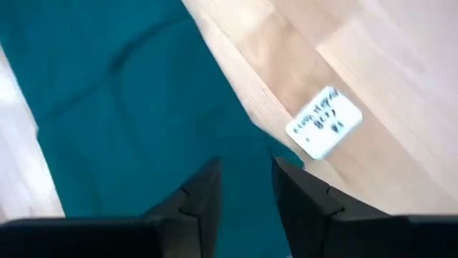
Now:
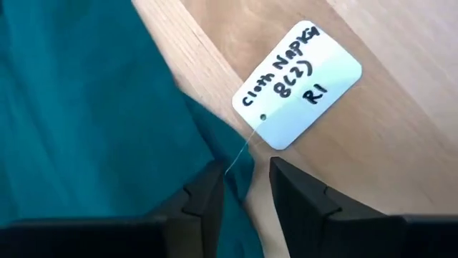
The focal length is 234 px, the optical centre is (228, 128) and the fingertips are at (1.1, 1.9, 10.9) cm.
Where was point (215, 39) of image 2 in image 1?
[275, 93]
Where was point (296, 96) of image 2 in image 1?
[327, 128]
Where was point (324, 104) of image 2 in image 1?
[342, 134]
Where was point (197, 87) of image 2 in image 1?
[262, 120]
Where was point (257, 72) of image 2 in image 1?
[303, 113]
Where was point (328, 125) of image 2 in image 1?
[347, 146]
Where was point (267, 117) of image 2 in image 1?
[309, 139]
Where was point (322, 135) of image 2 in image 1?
[343, 151]
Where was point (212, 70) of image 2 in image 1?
[273, 111]
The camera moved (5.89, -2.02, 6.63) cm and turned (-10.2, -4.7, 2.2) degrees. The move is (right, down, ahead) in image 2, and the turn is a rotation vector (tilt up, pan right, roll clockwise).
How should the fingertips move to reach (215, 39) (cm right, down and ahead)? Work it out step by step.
Match in image 1: (275, 93)
Lens distortion: small
Without the rotation = (275, 93) rotated by (10.2, 4.7, -2.2) degrees = (296, 45)
Shift in x = 296 − 215 = 81 px
Pixels from centre = 296 − 228 = 68 px
Depth = (focal length × move right − pixels from centre × move ahead) ÷ shift = (234 × 5.89 − 68 × 6.63) ÷ 81 = (1378.26 − 450.84) ÷ 81 = 927.42 ÷ 81 = 11.4 cm
Right of the camera = (x − centre x) × depth ÷ focal length = (215 − 228) × 11.4 ÷ 234 = -0.6 cm
Down from the camera = (y − centre y) × depth ÷ focal length = (39 − 128) × 11.4 ÷ 234 = -4.3 cm
Offset = (right, down, depth) − fingertips = (-0.6, -4.3, 11.4) − (1.1, 1.9, 10.9) = (-1.7, -6.2, 0.5) cm
Is that point where the fingertips would close? no
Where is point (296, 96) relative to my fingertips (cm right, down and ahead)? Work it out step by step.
Match in image 1: (327, 128)
Lens distortion: small
Without the rotation = (327, 128) rotated by (10.2, 4.7, -2.2) degrees = (352, 81)
Shift in x = 352 − 296 = 56 px
Pixels from centre = 352 − 228 = 124 px
Depth = (focal length × move right − pixels from centre × move ahead) ÷ shift = (234 × 5.89 − 124 × 6.63) ÷ 56 = (1378.26 − 822.12) ÷ 56 = 556.14 ÷ 56 = 9.9 cm
Right of the camera = (x − centre x) × depth ÷ focal length = (296 − 228) × 9.9 ÷ 234 = 2.9 cm
Down from the camera = (y − centre y) × depth ÷ focal length = (96 − 128) × 9.9 ÷ 234 = -1.4 cm
Offset = (right, down, depth) − fingertips = (2.9, -1.4, 9.9) − (1.1, 1.9, 10.9) = (1.8, -3.3, -1.0) cm
Is that point where the fingertips would close? no
